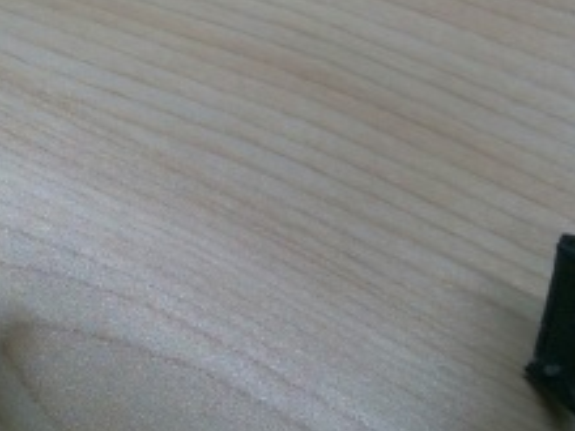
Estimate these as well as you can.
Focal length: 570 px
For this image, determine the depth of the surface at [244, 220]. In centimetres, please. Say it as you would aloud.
Eleven centimetres
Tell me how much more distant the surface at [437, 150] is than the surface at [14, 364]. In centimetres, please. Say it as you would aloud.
Three centimetres
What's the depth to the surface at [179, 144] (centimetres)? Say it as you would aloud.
Eleven centimetres
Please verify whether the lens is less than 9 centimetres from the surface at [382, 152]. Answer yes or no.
No
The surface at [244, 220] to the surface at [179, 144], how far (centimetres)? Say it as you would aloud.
Two centimetres
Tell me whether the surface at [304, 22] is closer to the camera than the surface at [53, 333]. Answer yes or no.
No
